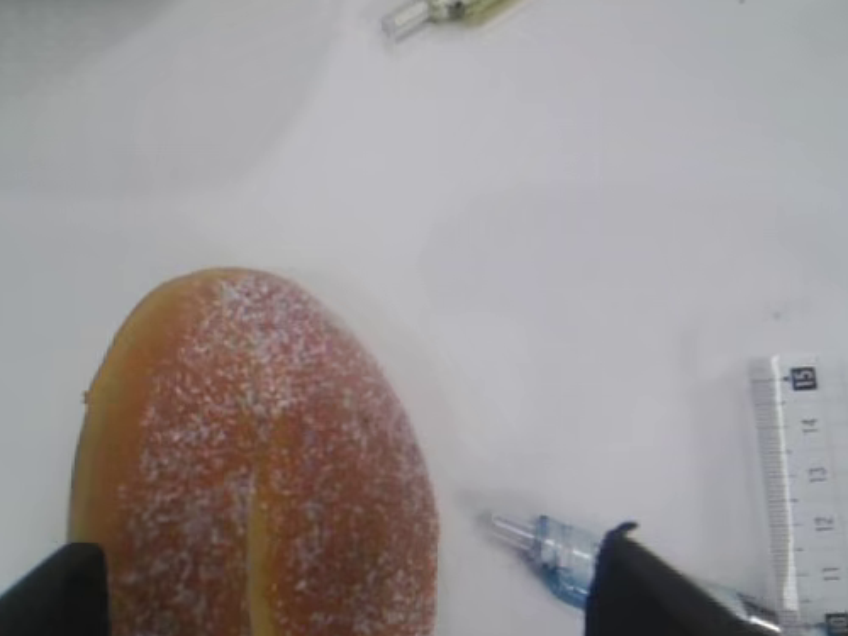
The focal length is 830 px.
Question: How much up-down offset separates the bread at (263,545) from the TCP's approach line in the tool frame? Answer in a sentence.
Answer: It's 0.4 cm up.

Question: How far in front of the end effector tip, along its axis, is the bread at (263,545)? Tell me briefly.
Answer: The bread at (263,545): 0.8 cm.

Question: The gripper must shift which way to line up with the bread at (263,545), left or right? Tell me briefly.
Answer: Left, I think.

